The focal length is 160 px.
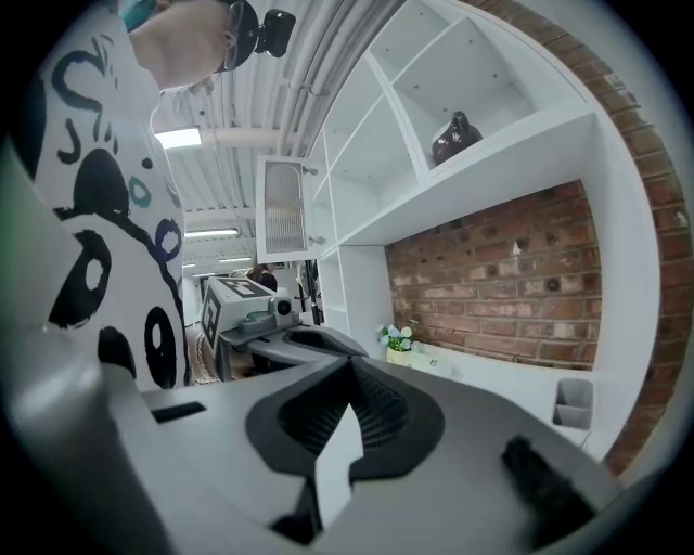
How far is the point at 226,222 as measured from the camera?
346.1 centimetres

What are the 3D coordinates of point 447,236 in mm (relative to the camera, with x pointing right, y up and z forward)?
(352, 137, 528)

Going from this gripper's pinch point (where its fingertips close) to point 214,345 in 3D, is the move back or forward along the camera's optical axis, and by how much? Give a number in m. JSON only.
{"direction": "forward", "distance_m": 0.025}

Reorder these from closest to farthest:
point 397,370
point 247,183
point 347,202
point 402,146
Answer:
point 397,370 < point 402,146 < point 347,202 < point 247,183

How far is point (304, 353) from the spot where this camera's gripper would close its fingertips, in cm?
3.5

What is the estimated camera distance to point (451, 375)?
0.445 m

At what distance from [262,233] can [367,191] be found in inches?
21.98

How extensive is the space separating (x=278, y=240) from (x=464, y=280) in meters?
0.848

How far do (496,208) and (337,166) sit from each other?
587mm

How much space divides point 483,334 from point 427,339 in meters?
0.250

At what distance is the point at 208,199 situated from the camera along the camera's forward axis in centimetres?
248.6

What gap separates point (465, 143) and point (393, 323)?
681mm

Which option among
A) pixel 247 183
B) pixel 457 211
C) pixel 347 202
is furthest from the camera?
pixel 247 183

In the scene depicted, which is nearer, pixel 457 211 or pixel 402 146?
pixel 457 211

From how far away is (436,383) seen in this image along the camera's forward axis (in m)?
0.063

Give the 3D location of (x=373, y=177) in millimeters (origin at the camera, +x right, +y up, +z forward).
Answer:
(113, 459, 694)

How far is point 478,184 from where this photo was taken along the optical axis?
0.770 feet

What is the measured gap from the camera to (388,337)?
57.7 centimetres

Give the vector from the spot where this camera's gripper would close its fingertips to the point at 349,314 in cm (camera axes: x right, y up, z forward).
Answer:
(0.8, -10.0, 50.6)

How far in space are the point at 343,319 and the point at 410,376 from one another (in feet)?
2.811

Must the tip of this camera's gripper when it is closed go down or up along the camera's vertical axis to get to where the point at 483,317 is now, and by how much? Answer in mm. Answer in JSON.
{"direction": "down", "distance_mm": 84}

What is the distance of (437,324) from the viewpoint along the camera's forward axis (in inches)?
23.64

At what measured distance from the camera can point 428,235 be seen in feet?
1.961

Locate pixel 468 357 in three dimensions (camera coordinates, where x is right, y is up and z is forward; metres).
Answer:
(0.377, -0.260, 0.416)

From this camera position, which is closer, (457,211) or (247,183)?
(457,211)

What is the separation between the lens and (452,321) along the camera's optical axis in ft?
1.765
